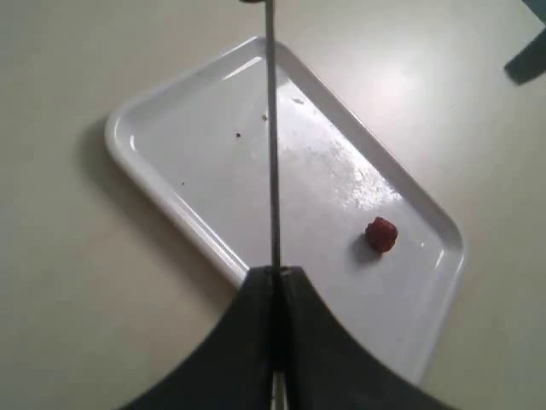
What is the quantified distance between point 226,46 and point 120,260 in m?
0.197

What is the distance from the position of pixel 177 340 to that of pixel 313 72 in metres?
0.248

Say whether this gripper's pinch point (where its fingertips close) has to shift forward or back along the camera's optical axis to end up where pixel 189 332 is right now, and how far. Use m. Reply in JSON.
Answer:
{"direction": "forward", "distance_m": 0.113}

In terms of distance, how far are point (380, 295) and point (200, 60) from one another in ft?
0.730

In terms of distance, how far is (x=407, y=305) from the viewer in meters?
0.315

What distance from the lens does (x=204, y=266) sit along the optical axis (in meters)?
0.254

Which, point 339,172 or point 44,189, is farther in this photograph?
point 339,172

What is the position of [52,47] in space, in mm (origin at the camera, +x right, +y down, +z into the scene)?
(-140, -88, 270)

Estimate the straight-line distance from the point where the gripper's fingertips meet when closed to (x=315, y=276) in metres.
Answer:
0.172

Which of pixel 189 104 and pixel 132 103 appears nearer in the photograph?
pixel 132 103

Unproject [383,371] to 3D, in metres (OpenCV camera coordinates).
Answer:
(0.018, 0.030, 0.069)

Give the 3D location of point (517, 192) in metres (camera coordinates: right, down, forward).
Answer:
(0.267, 0.007, 0.461)

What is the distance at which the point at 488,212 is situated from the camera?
1.373 ft

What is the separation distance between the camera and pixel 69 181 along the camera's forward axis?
0.782ft

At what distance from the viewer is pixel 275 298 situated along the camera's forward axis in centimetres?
10.1

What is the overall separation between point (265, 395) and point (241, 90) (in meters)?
0.288

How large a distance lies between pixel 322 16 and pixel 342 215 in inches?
8.82

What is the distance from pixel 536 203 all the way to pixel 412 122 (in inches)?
6.96

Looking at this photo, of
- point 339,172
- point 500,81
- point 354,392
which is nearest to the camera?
point 354,392

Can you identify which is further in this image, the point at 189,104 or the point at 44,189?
the point at 189,104

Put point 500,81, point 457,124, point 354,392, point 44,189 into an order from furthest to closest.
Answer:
point 500,81, point 457,124, point 44,189, point 354,392

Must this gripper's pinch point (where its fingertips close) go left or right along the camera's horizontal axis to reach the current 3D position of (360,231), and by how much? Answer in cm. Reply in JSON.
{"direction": "right", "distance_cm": 6.7}

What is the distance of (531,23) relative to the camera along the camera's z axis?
0.727 metres

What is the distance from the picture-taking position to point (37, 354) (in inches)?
7.75

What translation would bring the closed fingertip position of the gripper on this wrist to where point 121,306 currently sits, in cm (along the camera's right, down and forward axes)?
(-8.1, 3.1, 10.3)

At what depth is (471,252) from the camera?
37.9 cm

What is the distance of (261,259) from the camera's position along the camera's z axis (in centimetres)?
27.3
